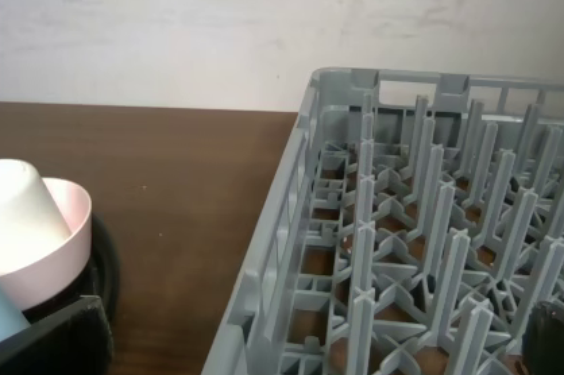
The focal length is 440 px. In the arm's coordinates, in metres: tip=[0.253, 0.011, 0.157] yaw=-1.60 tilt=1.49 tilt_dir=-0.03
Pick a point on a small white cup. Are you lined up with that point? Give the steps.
Small white cup: at (6, 228)
Where the gripper would land if lowered vertically: below the image
Error right in the image ≈ -0.211 m
Error up in the image ≈ 0.168 m
Image right, in the arm's axes = (cos(yaw), sin(yaw)) = (cos(-1.60), sin(-1.60)) = (-0.029, -1.000)
Image up, in the arm's axes = (-sin(yaw), cos(yaw)) = (1.000, -0.029)
Move = error right × image right + error up × image up = -0.211 × (-0.029, -1.000) + 0.168 × (1.000, -0.029) = (0.174, 0.206) m
New position = tip + move = (0.253, 0.011) + (0.174, 0.206) = (0.427, 0.217) m
Length of the move = √(0.174² + 0.206²) = 0.270 m
Lined up (within 0.02 m)? 0.270 ≥ 0.02, so no
